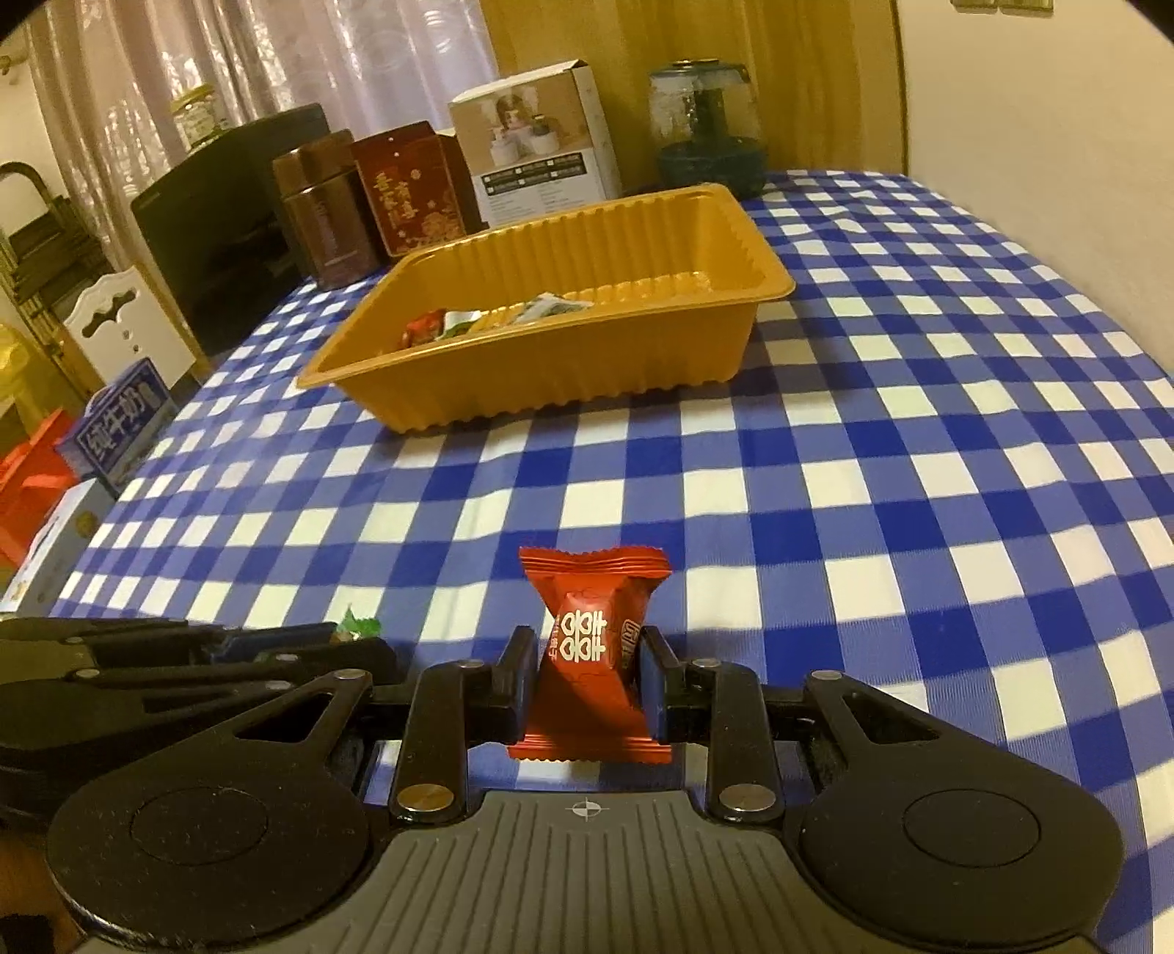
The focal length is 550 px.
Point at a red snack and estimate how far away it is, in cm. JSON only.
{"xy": [585, 713], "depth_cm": 12.6}
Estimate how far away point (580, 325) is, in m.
0.26
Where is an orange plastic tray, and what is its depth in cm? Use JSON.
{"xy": [674, 269], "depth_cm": 40.5}
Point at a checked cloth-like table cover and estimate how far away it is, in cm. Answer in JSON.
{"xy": [923, 494], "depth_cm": 21.0}
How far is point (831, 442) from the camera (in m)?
0.25
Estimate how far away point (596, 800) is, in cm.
5.8
